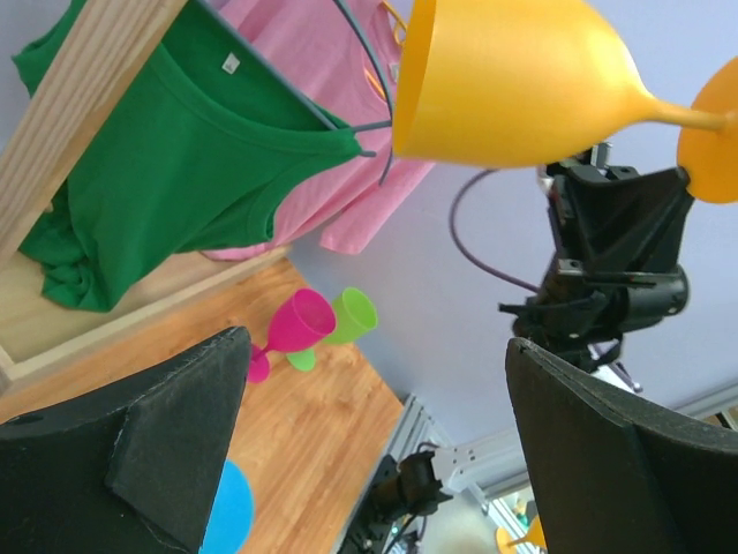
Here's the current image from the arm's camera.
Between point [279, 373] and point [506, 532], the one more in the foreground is point [279, 373].
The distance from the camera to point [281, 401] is 30 in.
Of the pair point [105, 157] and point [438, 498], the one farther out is point [438, 498].
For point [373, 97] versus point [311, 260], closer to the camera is point [373, 97].
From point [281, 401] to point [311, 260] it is 14 in.
